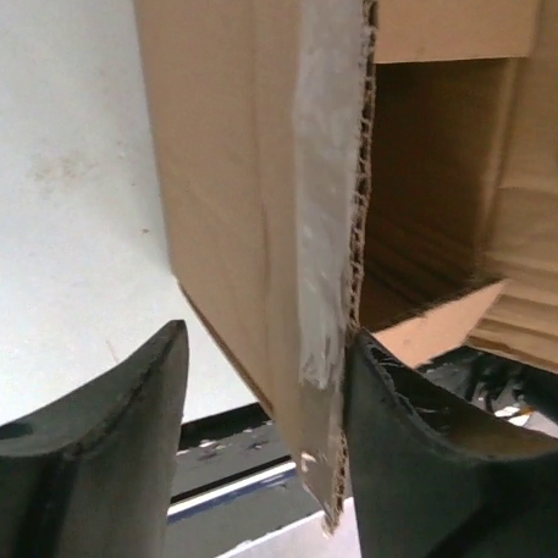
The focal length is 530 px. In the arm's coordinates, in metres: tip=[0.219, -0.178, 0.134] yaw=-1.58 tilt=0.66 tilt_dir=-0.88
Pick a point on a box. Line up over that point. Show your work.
Box: at (416, 90)
Going straight down, the gripper lands at: (262, 328)
Offset right in the image ≈ 0.103 m
Offset up in the image ≈ 0.050 m
Image right, in the arm's axes = (cos(yaw), sin(yaw)) = (cos(-1.58), sin(-1.58)) = (-0.009, -1.000)
Image up, in the arm's axes = (-sin(yaw), cos(yaw)) = (1.000, -0.009)
Move = offset right * image right + offset up * image up = 0.103 * (-0.009, -1.000) + 0.050 * (1.000, -0.009) = (0.049, -0.103) m
New position = tip + move = (0.219, -0.178) + (0.049, -0.103) = (0.268, -0.281) m
Distance to move = sqrt(0.049^2 + (-0.103)^2) = 0.114 m
Lined up to begin with (within 0.02 m)? 0.114 >= 0.02, so no
